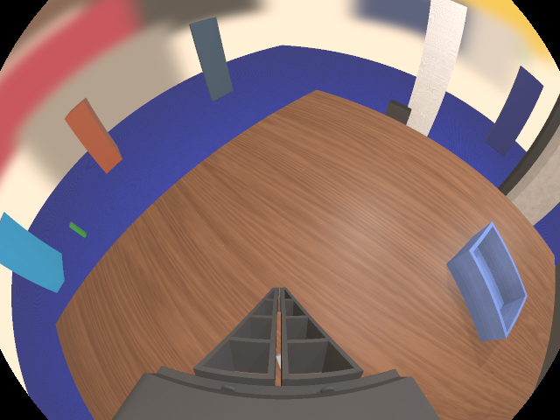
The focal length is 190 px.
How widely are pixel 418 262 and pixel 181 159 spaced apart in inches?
71.54

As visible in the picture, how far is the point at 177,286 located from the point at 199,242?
0.263 ft

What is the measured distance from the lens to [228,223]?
30.6 centimetres

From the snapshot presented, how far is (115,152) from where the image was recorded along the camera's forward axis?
1663 millimetres

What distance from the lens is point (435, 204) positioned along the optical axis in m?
0.289

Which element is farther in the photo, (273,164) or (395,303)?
(273,164)

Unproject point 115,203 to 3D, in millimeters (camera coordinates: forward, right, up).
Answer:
(1390, -1562, 62)

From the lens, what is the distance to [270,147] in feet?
1.307

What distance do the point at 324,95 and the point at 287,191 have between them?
1.305ft

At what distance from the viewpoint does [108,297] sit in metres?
0.239

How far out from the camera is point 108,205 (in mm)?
1395

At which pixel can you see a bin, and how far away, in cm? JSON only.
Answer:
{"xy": [478, 283], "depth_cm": 16.2}

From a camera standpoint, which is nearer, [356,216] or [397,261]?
[397,261]

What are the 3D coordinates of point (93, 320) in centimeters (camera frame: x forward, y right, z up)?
(21.0, -36.9, -21.9)

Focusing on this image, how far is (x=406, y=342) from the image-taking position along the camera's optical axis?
7.11 inches

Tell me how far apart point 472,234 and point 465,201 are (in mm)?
81

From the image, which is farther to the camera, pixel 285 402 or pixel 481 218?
pixel 481 218

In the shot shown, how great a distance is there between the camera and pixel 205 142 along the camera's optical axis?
1.673 metres
